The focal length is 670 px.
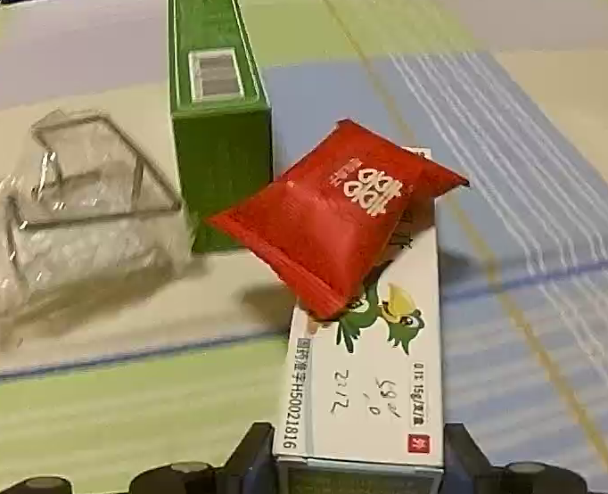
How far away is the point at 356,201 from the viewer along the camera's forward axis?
177 millimetres

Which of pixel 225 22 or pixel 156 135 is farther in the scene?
pixel 156 135

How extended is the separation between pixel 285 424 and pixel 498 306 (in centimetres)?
9.6

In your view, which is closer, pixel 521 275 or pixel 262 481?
pixel 262 481

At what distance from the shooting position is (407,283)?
0.174 metres

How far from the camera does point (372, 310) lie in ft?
0.544

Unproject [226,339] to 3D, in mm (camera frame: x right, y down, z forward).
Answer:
(-23, 27, 197)

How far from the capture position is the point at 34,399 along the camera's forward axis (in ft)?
0.583

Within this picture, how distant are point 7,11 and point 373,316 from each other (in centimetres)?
37.7

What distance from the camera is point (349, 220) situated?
0.173 metres

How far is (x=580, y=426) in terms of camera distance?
0.560ft

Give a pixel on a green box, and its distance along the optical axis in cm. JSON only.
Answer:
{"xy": [218, 103], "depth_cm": 19.4}

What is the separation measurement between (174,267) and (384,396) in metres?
0.099

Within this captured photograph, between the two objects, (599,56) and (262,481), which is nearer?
(262,481)

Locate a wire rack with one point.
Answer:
(80, 228)

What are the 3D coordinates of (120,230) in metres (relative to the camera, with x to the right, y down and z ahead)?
(-0.057, -0.005, 0.200)

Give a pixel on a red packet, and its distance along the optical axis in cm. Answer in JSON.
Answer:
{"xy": [339, 215], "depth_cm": 17.5}

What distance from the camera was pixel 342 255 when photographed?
0.555ft

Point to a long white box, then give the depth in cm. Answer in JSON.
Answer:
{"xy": [374, 389], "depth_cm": 14.8}

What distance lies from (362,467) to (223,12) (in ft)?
0.610

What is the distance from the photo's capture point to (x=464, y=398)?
7.10 inches
